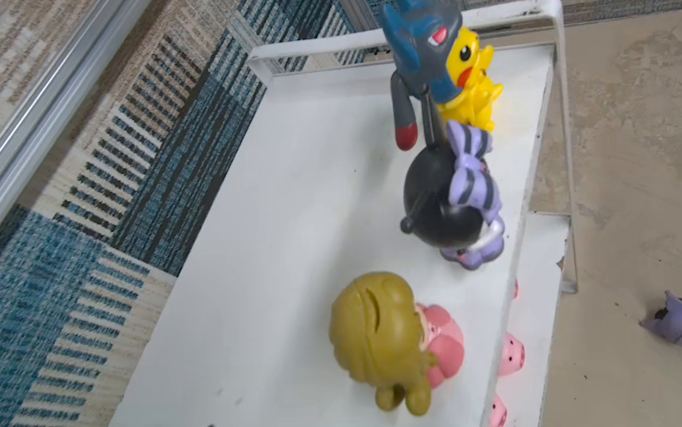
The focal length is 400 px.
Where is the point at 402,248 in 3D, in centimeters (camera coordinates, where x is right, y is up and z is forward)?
(2.9, -1.5, 18.9)

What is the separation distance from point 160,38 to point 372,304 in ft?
1.728

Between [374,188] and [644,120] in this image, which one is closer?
[374,188]

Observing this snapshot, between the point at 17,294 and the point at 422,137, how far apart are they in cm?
44.2

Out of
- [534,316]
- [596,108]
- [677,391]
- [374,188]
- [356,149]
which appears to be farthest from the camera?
[596,108]

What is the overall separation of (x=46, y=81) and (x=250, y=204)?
0.278 meters

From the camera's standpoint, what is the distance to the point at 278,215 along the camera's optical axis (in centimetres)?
24.3

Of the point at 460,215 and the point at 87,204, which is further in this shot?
the point at 87,204

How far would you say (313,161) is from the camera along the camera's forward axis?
24.9 cm

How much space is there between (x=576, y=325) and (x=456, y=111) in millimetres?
364

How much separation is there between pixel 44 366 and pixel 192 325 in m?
0.333

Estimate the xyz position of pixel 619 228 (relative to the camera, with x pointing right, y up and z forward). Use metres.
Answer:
(0.331, -0.017, 0.442)

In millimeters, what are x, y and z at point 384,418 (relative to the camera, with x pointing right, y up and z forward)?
(18, -77, 157)

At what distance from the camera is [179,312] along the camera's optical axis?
0.814 ft

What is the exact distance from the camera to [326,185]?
0.233 meters

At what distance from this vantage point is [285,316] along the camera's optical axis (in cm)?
20.6

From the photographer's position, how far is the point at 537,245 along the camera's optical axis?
0.325m

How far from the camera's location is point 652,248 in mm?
416

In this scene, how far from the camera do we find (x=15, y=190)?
1.283 ft

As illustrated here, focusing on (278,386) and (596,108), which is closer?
(278,386)

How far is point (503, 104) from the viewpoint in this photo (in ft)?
0.644

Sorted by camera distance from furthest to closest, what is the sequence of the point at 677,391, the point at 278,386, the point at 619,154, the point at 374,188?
the point at 619,154 → the point at 677,391 → the point at 374,188 → the point at 278,386

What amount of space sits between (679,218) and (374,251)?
42.7cm
